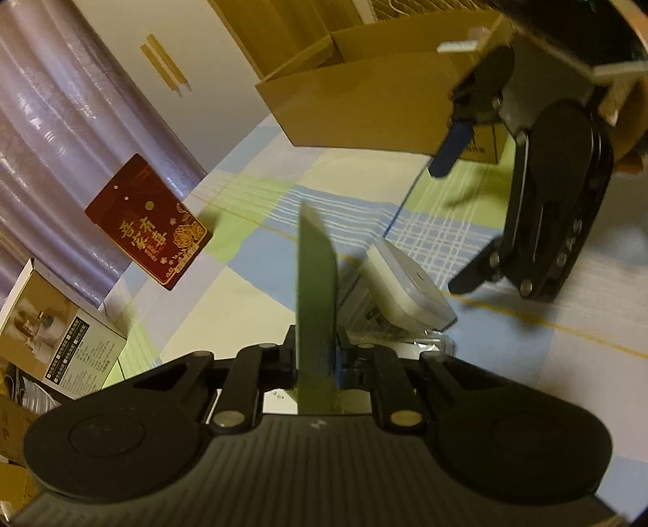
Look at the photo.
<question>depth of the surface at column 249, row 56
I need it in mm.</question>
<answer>The depth is 568 millimeters.</answer>
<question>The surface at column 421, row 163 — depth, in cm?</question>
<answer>About 30.8 centimeters.</answer>
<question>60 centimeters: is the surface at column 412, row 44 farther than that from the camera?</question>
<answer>No.</answer>
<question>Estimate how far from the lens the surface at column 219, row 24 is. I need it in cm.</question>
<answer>Estimated at 51.6 centimeters.</answer>
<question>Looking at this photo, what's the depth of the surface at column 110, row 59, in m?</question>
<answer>The camera is 0.848 meters from the surface at column 110, row 59.</answer>
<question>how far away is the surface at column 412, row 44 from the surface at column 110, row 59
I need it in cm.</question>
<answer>About 125.9 centimeters apart.</answer>
